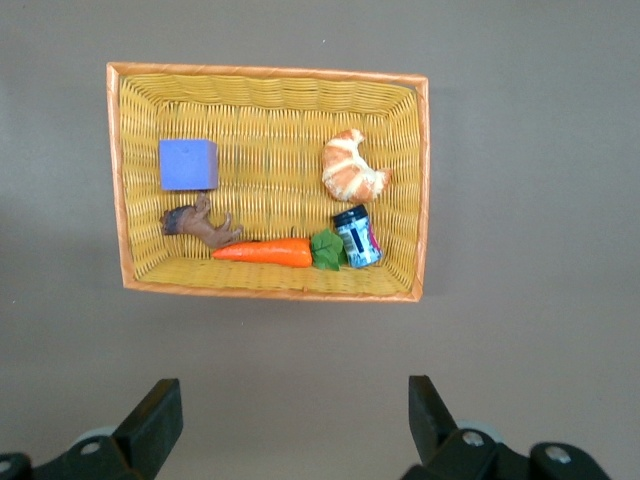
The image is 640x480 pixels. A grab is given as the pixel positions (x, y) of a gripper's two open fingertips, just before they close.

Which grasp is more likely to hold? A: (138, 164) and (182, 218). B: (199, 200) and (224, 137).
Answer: B

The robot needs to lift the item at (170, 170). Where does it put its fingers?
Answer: [[191, 137], [193, 193]]

